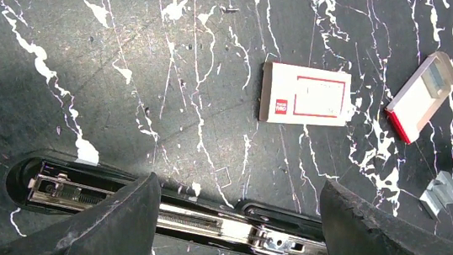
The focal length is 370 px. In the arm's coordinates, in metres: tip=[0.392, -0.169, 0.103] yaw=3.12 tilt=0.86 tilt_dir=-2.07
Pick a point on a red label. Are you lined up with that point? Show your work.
Red label: pixel (282, 103)
Spot straight below the gripper: (172, 152)
Error right in the image: about 0.072 m
Error up in the image: about 0.030 m
Image right, in the arm's axes = (cos(yaw), sin(yaw)) = (cos(3.12), sin(3.12)) = (-1.000, 0.022)
Image up, in the arm's axes = (-sin(yaw), cos(yaw)) = (-0.022, -1.000)
Move = error right * image right + error up * image up = 0.072 * (-1.000, 0.022) + 0.030 * (-0.022, -1.000) = (-0.073, -0.028) m
New position = tip + move = (0.392, -0.169) + (-0.073, -0.028) = (0.319, -0.197) m
Length of the move = sqrt((-0.073)^2 + (-0.028)^2) = 0.078 m
Lined up (within 0.02 m)? 0.078 >= 0.02, so no
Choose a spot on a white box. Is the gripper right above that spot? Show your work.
White box: pixel (305, 92)
Spot straight below the gripper: (172, 152)
Error right in the image: about 0.090 m
Error up in the image: about 0.037 m
Image right, in the arm's axes = (cos(yaw), sin(yaw)) = (cos(3.12), sin(3.12)) = (-1.000, 0.022)
Image up, in the arm's axes = (-sin(yaw), cos(yaw)) = (-0.022, -1.000)
Move = error right * image right + error up * image up = 0.090 * (-1.000, 0.022) + 0.037 * (-0.022, -1.000) = (-0.091, -0.035) m
New position = tip + move = (0.392, -0.169) + (-0.091, -0.035) = (0.301, -0.204) m
Length of the move = sqrt((-0.091)^2 + (-0.035)^2) = 0.097 m
Lined up (within 0.02 m)? 0.097 >= 0.02, so no
